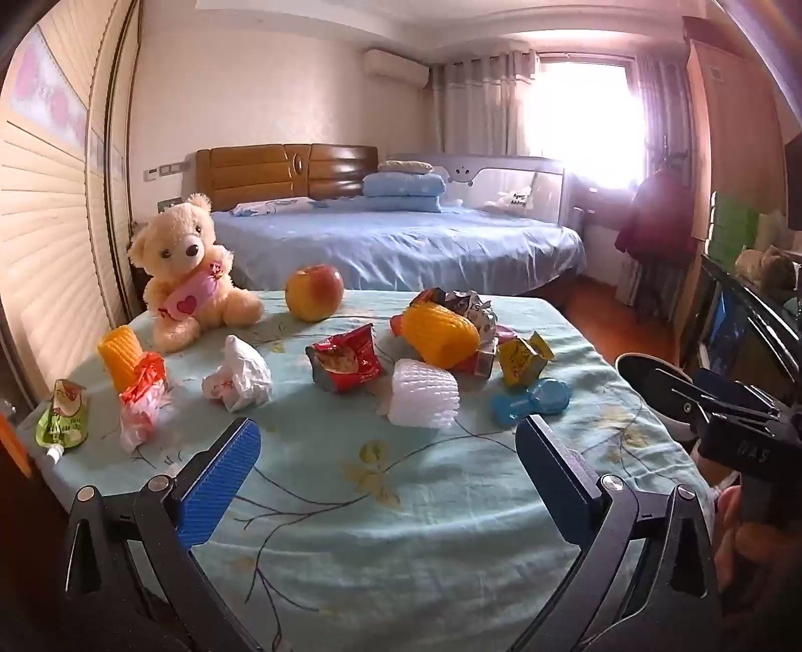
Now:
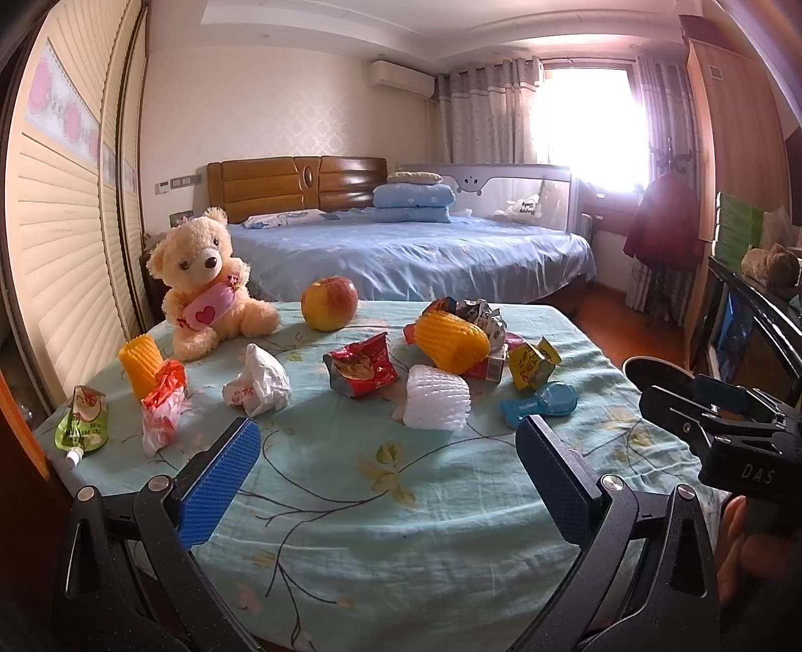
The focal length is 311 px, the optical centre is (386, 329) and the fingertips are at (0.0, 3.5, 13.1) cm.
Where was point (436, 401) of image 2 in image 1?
[423, 398]
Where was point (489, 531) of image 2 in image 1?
[477, 537]
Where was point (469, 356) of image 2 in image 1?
[459, 350]
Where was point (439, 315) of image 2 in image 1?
[427, 306]
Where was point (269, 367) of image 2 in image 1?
[249, 360]
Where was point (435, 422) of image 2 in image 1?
[421, 419]
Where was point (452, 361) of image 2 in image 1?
[441, 355]
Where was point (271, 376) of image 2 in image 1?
[251, 369]
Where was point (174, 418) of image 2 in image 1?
[152, 413]
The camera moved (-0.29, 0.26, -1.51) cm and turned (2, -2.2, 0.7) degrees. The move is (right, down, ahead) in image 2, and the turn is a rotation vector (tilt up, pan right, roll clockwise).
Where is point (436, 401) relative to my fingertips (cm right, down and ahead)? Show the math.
Same point in image 1: (423, 398)
Lens distortion: small
Corrected for the turn = (423, 398) rotated by (-2, 2.2, -0.7) degrees = (436, 409)
Parallax in y = 409 - 401 = 8 px, too small to triangulate
Depth by eye ~ 25.1 cm
Right of the camera ~ 4.2 cm
Down from the camera ~ 5.9 cm
From the fingertips = (right, down, depth) - fingertips = (4.2, 5.9, 25.1) - (0.0, 3.5, 13.1) = (4.2, 2.4, 12.0) cm
Would closing now pinch that exact spot? no
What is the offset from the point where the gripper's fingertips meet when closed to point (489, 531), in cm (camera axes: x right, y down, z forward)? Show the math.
Same point in image 1: (477, 537)
Lens distortion: significant, but it mostly cancels in the depth
Corrected for the turn = (477, 537) rotated by (-2, 2.2, -0.7) degrees = (495, 555)
Parallax in y = 555 - 531 = 24 px
Pixels from centre = 555 - 329 = 226 px
Depth = (focal length * move down - pixels from centre * move ahead) / parallax = (311 * 0.26 - 226 * (-1.51)) / 24 = (80.86 - (-341.26)) / 24 = 422.12 / 24 = 17.6 cm
Right of the camera ~ 7.3 cm
Down from the camera ~ 14.2 cm
From the fingertips = (right, down, depth) - fingertips = (7.3, 14.2, 17.6) - (0.0, 3.5, 13.1) = (7.3, 10.7, 4.5) cm
Would closing now pinch that exact spot? no
